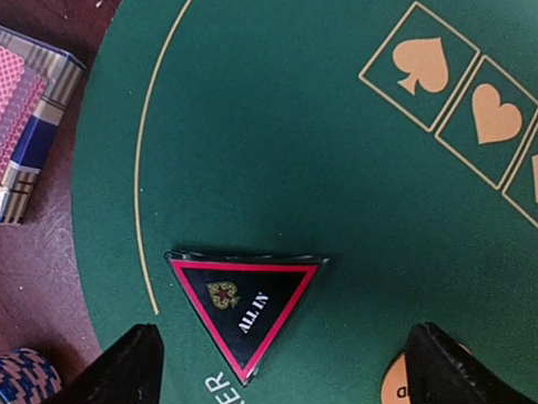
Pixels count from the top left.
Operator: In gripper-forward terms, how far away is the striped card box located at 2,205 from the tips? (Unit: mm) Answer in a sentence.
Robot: The approach-axis offset between the TCP and the striped card box located at 2,205 is 59 mm.
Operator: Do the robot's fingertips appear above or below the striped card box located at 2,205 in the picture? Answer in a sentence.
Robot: The robot's fingertips appear below the striped card box located at 2,205 in the picture.
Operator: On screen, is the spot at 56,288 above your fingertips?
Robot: Yes.
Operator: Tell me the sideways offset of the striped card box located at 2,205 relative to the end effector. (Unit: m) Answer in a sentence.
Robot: To be in line with the striped card box located at 2,205, the fingertips should slide 0.134 m left.
